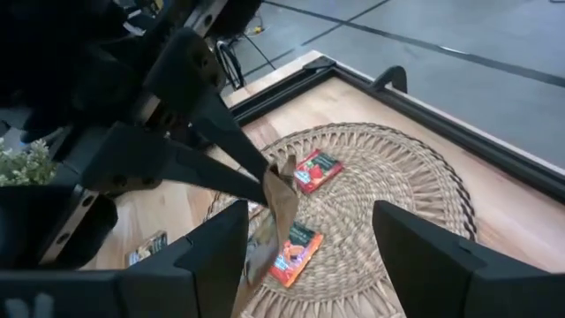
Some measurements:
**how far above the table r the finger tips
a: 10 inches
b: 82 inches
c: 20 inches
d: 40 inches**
a: 10 inches

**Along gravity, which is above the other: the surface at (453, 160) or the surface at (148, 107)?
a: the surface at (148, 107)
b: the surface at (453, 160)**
a: the surface at (148, 107)

